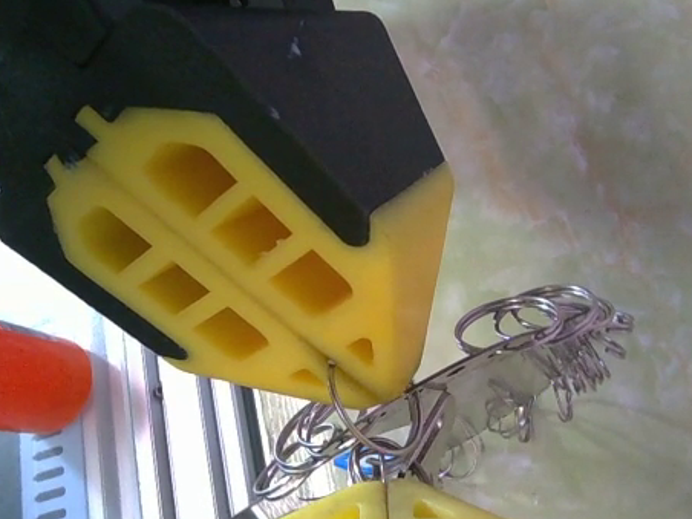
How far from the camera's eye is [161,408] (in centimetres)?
32.4

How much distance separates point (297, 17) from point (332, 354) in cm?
5.1

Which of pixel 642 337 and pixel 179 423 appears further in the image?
pixel 179 423

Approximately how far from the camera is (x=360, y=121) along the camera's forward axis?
8.8cm

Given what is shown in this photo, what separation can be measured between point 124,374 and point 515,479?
212mm

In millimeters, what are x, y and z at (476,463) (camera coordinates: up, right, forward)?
(-92, 59, 265)

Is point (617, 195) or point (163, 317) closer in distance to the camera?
point (163, 317)

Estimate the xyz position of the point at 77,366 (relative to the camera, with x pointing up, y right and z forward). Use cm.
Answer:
(-5.7, -14.3, 32.2)

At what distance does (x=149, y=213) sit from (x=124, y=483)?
271 millimetres

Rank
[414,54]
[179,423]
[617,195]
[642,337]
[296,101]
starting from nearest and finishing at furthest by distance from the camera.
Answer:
[296,101], [642,337], [617,195], [179,423], [414,54]

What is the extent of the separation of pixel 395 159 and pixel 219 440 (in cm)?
25.3

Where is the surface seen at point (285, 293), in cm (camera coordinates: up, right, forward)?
(-0.5, -0.9, 9.0)

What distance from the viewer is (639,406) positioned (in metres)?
0.253

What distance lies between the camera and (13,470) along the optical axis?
0.333 meters

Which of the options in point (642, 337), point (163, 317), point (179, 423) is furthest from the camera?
point (179, 423)

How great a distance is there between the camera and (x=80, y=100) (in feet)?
0.253

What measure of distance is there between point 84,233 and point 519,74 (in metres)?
0.284

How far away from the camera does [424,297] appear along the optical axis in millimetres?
100

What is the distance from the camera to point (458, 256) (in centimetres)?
30.0

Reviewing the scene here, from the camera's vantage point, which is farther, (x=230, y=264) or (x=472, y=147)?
(x=472, y=147)

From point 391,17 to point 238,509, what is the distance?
0.942 feet

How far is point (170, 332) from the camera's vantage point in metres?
0.100

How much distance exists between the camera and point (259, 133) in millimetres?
74
